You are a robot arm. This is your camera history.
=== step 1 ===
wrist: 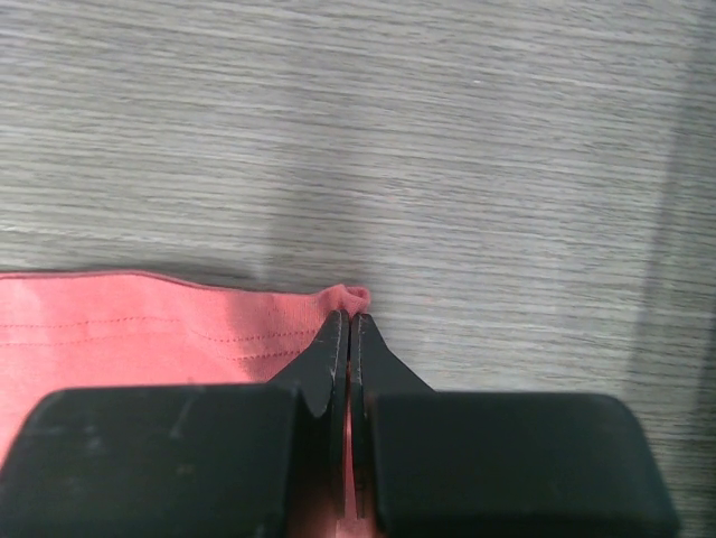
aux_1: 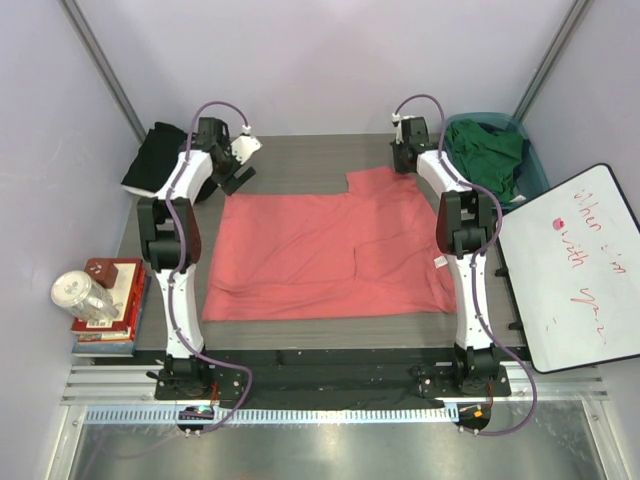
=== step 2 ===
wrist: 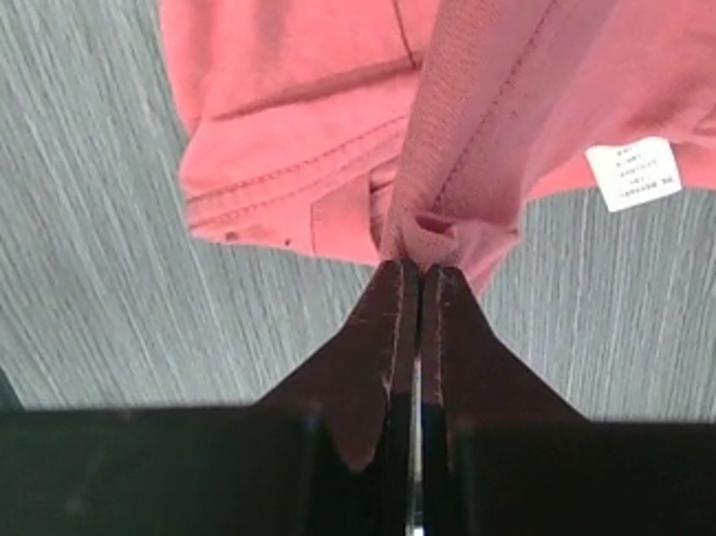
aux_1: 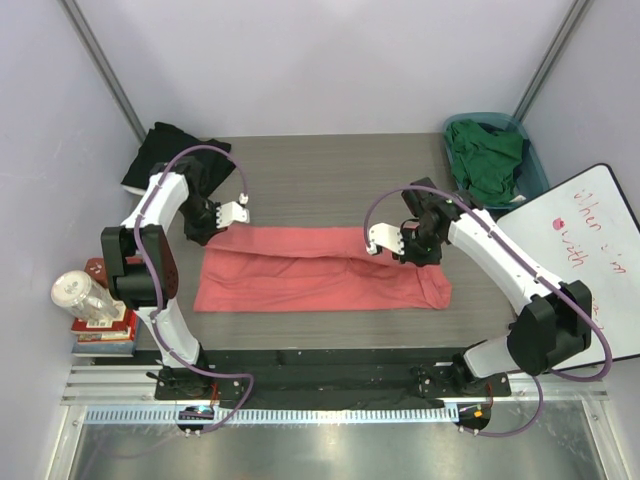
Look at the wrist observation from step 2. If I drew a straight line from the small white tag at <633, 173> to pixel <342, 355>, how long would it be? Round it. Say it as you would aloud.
Eight inches
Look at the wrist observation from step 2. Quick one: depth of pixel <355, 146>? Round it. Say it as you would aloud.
Ten inches
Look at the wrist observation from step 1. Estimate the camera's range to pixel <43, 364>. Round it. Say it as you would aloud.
Six inches
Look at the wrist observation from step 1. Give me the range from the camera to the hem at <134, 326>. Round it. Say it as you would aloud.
Six inches
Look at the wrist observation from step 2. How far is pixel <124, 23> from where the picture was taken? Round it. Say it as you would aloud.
Ten inches
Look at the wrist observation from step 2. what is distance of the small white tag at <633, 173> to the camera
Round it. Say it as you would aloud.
Eleven inches
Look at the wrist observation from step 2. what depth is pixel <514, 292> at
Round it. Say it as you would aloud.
Thirteen inches
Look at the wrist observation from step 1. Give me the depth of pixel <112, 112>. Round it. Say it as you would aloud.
Five inches
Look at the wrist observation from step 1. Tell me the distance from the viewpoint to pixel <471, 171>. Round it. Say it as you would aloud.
Six inches
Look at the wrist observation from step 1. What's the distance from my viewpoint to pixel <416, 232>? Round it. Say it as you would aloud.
Six inches
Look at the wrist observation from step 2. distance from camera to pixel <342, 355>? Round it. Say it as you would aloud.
Four inches
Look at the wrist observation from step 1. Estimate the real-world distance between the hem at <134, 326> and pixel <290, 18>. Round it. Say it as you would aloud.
Four inches
